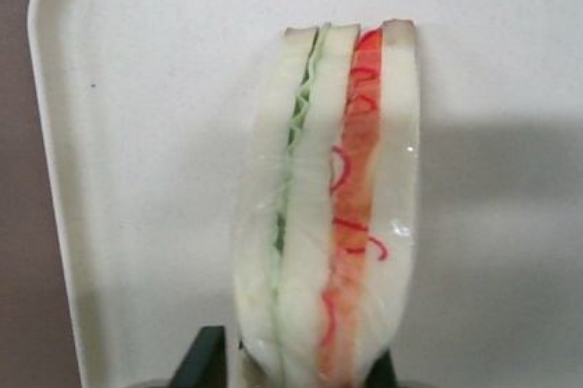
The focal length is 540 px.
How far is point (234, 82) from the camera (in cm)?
20.2
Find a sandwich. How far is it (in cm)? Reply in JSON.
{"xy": [329, 244], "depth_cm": 14.3}
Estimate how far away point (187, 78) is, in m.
0.204
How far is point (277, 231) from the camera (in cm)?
14.6
